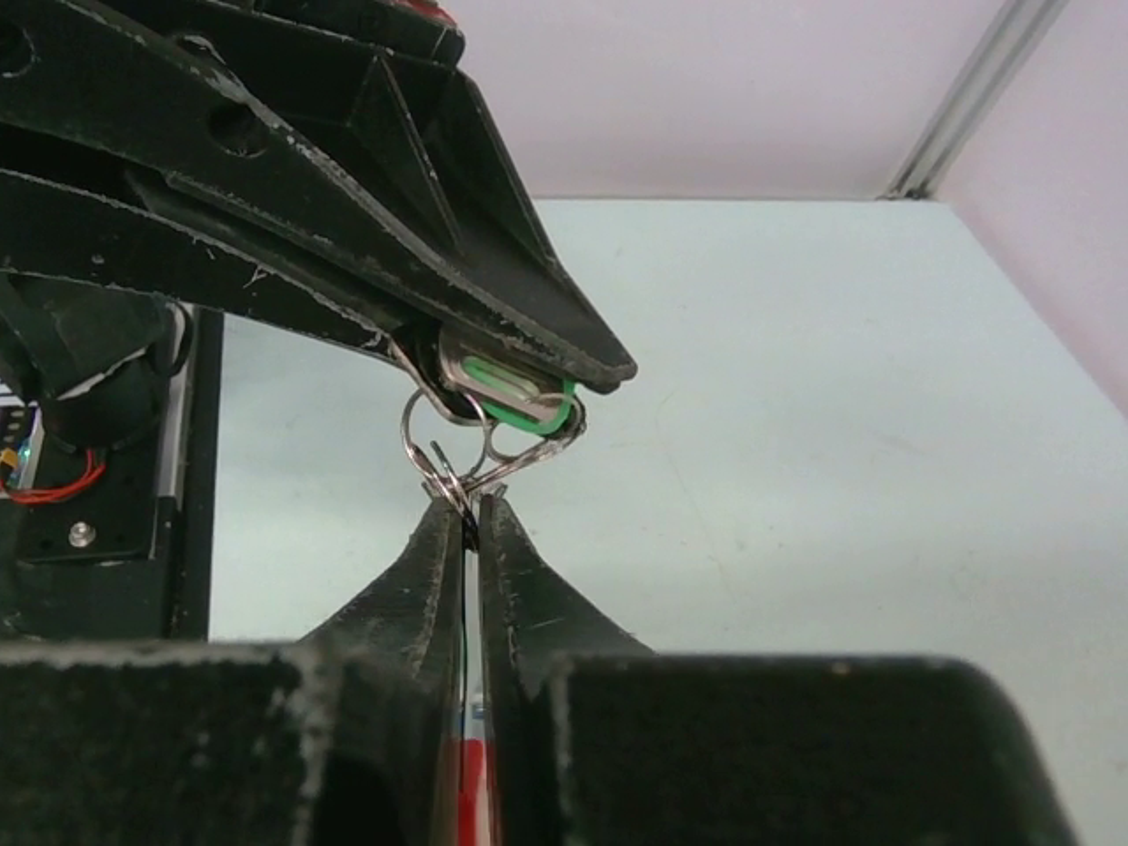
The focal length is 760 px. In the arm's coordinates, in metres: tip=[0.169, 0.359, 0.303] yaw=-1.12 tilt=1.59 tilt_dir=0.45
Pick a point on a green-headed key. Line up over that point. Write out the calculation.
Green-headed key: pixel (510, 385)
Where the gripper would land: (404, 839)
Offset right in the image: about 0.004 m
Offset up in the image: about 0.011 m
Image right, in the arm's axes = (cos(yaw), sin(yaw)) = (cos(-1.12), sin(-1.12)) = (0.436, -0.900)
Image up, in the arm's axes = (-sin(yaw), cos(yaw)) = (0.900, 0.436)
Move = offset right * image right + offset up * image up = 0.004 * (0.436, -0.900) + 0.011 * (0.900, 0.436) = (0.012, 0.001) m
Goal = tip + move = (0.169, 0.359) + (0.012, 0.001) = (0.181, 0.360) m
Length of the move = sqrt(0.012^2 + 0.001^2) = 0.012 m
Lined up before moving (within 0.02 m)? 0.012 < 0.02, so yes
